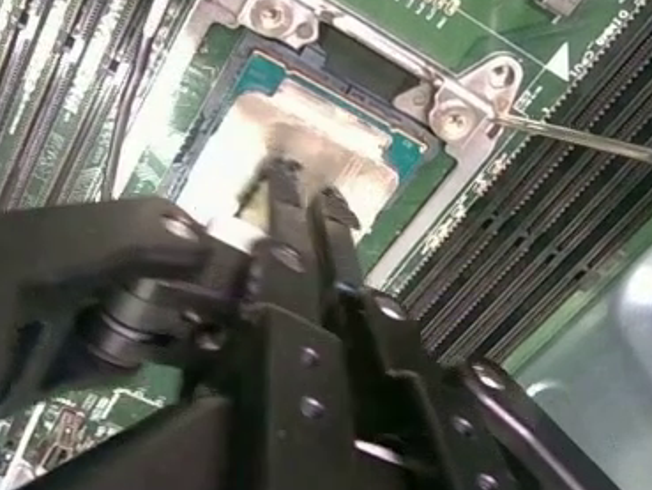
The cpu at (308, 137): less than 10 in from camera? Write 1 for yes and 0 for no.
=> 1
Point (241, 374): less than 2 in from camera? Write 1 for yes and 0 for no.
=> 0
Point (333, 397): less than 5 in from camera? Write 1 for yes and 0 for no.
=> 1
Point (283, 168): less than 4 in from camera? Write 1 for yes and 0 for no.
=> 0
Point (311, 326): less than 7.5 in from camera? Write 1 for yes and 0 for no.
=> 1
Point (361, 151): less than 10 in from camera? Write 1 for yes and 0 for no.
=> 1
